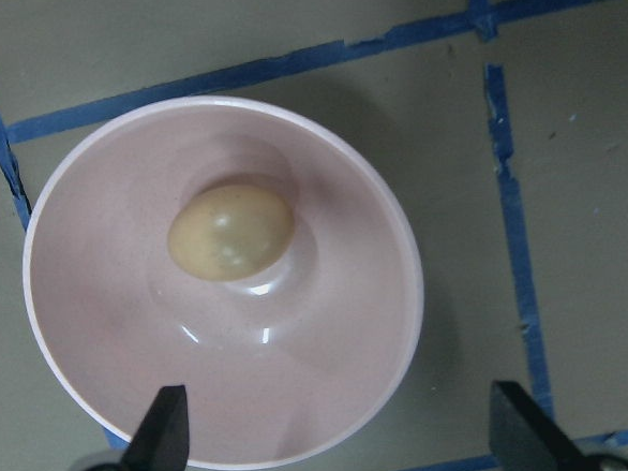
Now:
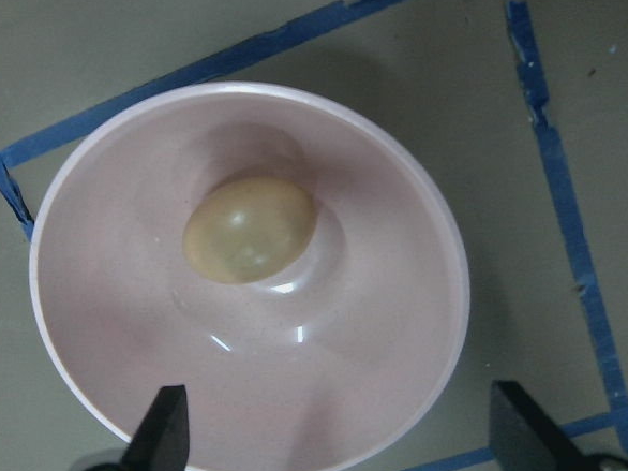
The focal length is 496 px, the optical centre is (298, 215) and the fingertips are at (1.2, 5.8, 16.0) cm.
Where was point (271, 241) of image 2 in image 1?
[251, 245]
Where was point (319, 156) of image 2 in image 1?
[304, 173]
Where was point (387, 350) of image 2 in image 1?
[343, 359]
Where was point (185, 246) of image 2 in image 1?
[170, 239]
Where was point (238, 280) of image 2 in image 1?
[214, 277]
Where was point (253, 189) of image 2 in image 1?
[241, 195]
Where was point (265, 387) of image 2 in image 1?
[226, 382]
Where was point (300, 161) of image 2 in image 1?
[286, 176]
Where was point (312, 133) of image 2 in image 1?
[301, 152]
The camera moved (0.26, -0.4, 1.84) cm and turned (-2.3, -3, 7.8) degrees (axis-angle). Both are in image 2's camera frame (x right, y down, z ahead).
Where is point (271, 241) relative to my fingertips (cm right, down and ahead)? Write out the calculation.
Match in image 1: (251, 245)
Lens distortion: small
Corrected for the turn = (251, 245) rotated by (2.3, 3, -7.8) degrees = (280, 229)
Shift in y = 229 - 241 = -12 px
Pixels from centre = 229 - 215 = 14 px
Depth = (focal length · move down - pixels from centre · move ahead) / shift = (496 · (-0.4) - 14 · 1.84) / (-12) = (-198.4 - 25.76) / (-12) = -224.16 / (-12) = 18.7 cm
Right of the camera = (x - centre x) · depth / focal length = (271 - 298) · 18.7 / 496 = -1.0 cm
Down from the camera = (y - centre y) · depth / focal length = (241 - 215) · 18.7 / 496 = 1.0 cm
Offset = (right, down, depth) - fingertips = (-1.0, 1.0, 18.7) - (1.2, 5.8, 16.0) = (-2.2, -4.8, 2.7) cm
Between the fingers? no
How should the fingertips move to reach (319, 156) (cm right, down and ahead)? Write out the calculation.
Match in image 1: (304, 173)
Lens distortion: small
Corrected for the turn = (304, 173) rotated by (2.3, 3, -7.8) degrees = (323, 151)
Shift in y = 151 - 156 = -5 px, too small to triangulate
Depth ≈ 19.8 cm
Right of the camera = (x - centre x) · depth / focal length = (319 - 298) · 19.8 / 496 = 0.8 cm
Down from the camera = (y - centre y) · depth / focal length = (156 - 215) · 19.8 / 496 = -2.4 cm
Offset = (right, down, depth) - fingertips = (0.8, -2.4, 19.8) - (1.2, 5.8, 16.0) = (-0.4, -8.2, 3.8) cm
Between the fingers? no
